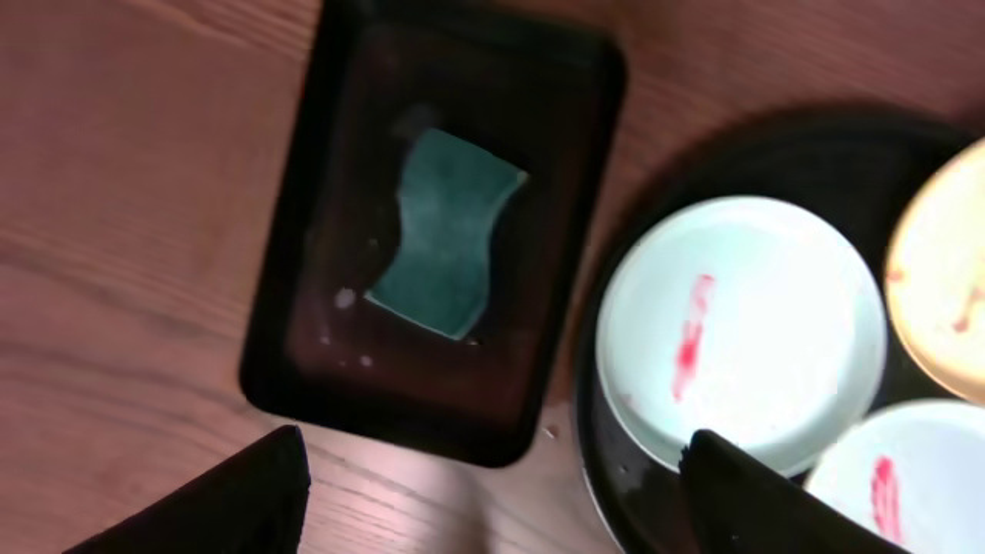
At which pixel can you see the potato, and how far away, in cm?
not visible
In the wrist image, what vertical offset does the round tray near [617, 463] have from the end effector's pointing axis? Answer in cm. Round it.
down by 19 cm
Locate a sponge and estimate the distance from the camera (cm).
[447, 231], 31 cm
